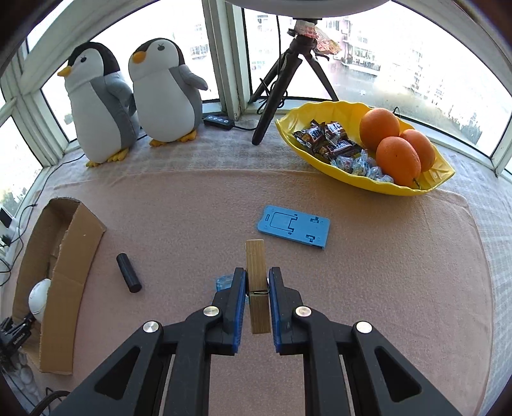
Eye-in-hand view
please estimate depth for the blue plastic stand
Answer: roughly 217 mm
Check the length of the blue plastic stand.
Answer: roughly 78 mm
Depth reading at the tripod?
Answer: roughly 224 mm
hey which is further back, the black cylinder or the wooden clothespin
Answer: the black cylinder
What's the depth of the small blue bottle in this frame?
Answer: roughly 181 mm
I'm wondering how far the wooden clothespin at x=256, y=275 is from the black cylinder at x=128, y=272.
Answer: roughly 168 mm
